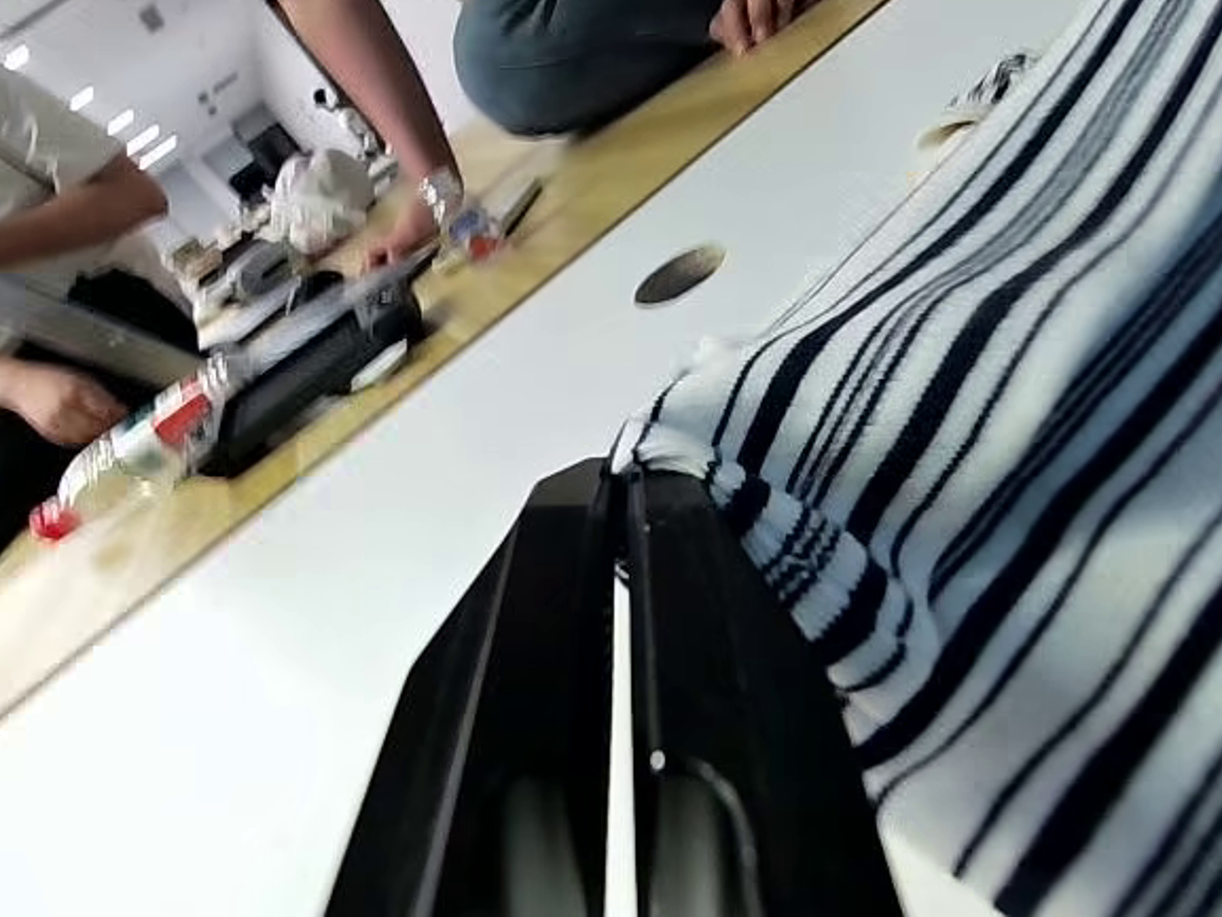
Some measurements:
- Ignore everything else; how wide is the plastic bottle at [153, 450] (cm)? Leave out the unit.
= 7.0
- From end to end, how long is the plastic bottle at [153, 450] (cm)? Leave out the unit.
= 22.1
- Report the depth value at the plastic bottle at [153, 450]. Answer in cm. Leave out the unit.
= 51.7
